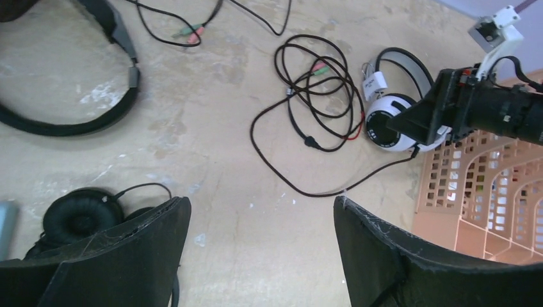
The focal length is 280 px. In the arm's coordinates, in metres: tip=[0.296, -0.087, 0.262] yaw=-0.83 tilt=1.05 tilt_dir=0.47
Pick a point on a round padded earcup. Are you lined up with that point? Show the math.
Round padded earcup: at (80, 215)
Where the gripper would land if it went straight down: (191, 201)
Offset right in the picture ≈ -0.117 m
Offset up in the picture ≈ -0.014 m
Picture right, in the arm's axes = (cos(yaw), sin(yaw)) = (cos(-0.83), sin(-0.83)) = (0.675, -0.738)
Picture up, in the arm's axes = (-sin(yaw), cos(yaw)) = (0.738, 0.675)
Move = offset right · picture right + offset up · picture up = -0.117 · (0.675, -0.738) + (-0.014) · (0.738, 0.675) = (-0.089, 0.077) m
New position = tip + move = (0.296, -0.087) + (-0.089, 0.077) = (0.207, -0.010) m
Distance to move = √((-0.089)² + 0.077²) = 0.118 m
Lined up (within 0.02 m)? 0.118 ≥ 0.02, so no
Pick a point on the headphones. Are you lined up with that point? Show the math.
Headphones: at (390, 103)
Where the gripper would land if it went straight down: (191, 201)
Offset right in the picture ≈ 0.293 m
Offset up in the picture ≈ 0.157 m
Picture right, in the arm's axes = (cos(yaw), sin(yaw)) = (cos(-0.83), sin(-0.83)) = (0.675, -0.738)
Picture up, in the arm's axes = (-sin(yaw), cos(yaw)) = (0.738, 0.675)
Move = offset right · picture right + offset up · picture up = 0.293 · (0.675, -0.738) + 0.157 · (0.738, 0.675) = (0.314, -0.110) m
New position = tip + move = (0.296, -0.087) + (0.314, -0.110) = (0.610, -0.197) m
Distance to move = √(0.314² + (-0.110)²) = 0.333 m
Lined up (within 0.02 m)? 0.333 ≥ 0.02, so no
